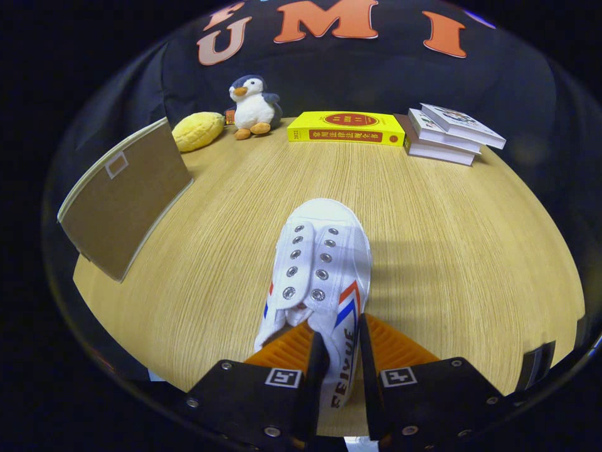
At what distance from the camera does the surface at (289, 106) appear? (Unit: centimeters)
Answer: Approximately 66.2 centimeters.
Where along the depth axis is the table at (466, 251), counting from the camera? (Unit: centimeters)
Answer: Approximately 19.1 centimeters.
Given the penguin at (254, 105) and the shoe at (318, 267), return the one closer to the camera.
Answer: The shoe.
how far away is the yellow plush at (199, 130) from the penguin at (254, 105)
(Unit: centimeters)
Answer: Approximately 16.7 centimeters.
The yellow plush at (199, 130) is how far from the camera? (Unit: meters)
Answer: Approximately 0.464 meters.
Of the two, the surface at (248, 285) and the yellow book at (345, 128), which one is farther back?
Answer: The yellow book at (345, 128).
